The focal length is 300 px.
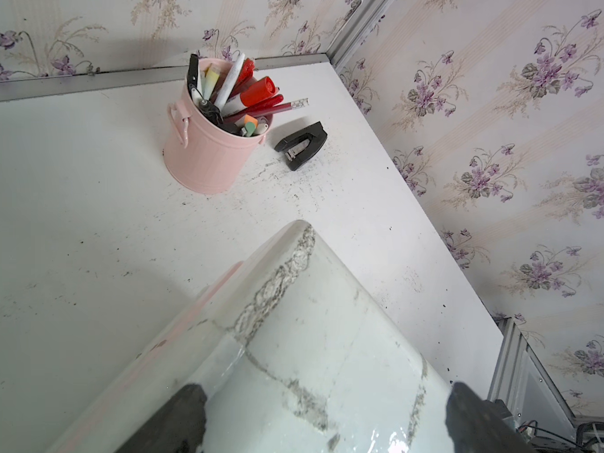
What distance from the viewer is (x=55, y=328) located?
274 mm

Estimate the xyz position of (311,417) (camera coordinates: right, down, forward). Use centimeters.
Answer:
(0.5, 8.4, 14.0)

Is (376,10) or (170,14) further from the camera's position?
(376,10)

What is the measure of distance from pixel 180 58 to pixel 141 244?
287 millimetres

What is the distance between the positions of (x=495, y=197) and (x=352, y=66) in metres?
0.438

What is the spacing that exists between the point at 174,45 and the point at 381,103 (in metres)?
0.463

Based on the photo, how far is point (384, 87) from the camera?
69.3cm

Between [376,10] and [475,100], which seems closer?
[475,100]

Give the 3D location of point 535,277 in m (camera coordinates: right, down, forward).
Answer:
(0.526, 0.108, 0.635)

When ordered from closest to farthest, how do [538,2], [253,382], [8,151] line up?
[253,382] → [8,151] → [538,2]

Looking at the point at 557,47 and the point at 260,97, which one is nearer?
the point at 260,97

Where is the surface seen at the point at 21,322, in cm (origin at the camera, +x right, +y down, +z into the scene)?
(-22.9, 7.4, 26.5)

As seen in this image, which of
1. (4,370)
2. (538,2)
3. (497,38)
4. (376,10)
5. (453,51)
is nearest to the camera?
(4,370)

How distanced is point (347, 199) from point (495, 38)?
391 mm

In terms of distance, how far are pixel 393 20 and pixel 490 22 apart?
19.0 centimetres

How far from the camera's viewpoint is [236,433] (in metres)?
0.122

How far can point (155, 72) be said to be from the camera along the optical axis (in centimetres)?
44.0

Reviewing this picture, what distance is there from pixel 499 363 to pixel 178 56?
801 millimetres

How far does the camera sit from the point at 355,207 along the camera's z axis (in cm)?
53.6

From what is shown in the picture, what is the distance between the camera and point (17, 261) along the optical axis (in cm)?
27.8

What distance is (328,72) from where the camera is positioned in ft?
2.134

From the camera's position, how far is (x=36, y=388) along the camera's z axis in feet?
0.836

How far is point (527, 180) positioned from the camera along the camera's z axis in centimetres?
57.5
